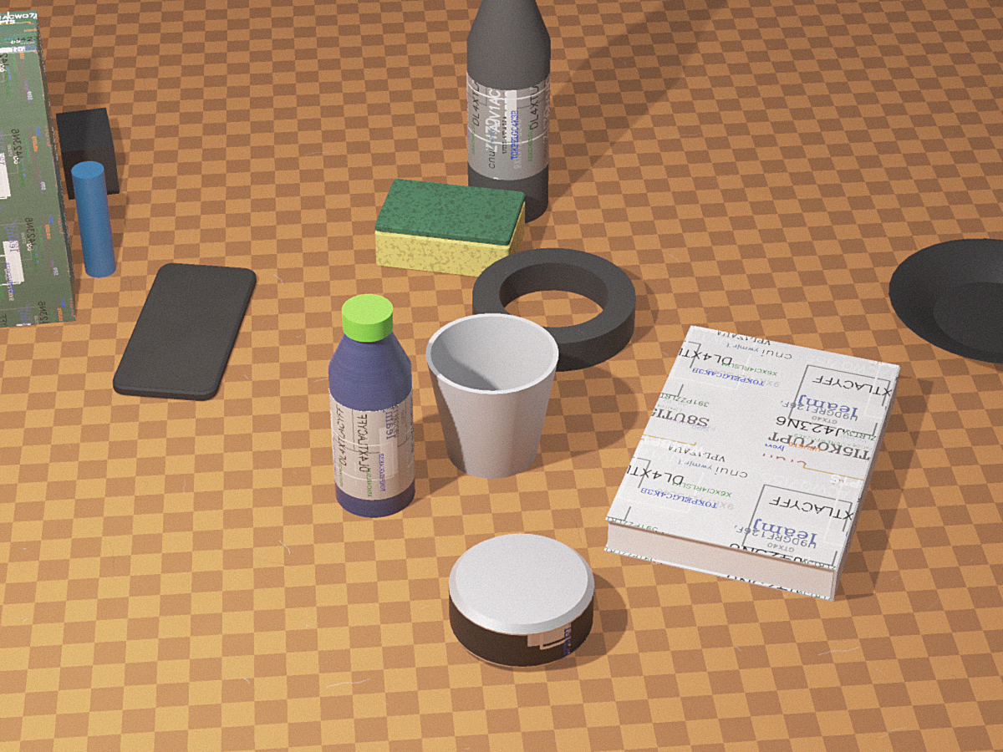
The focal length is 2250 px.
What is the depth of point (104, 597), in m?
1.34
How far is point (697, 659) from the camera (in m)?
1.30
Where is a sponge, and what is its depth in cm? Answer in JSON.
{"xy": [448, 227], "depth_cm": 159.1}
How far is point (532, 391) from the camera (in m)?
1.38
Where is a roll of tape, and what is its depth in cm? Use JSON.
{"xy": [568, 277], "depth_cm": 158.4}
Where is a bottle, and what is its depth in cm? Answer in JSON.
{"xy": [371, 412], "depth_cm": 134.9}
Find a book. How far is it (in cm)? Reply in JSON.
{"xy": [756, 463], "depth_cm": 140.3}
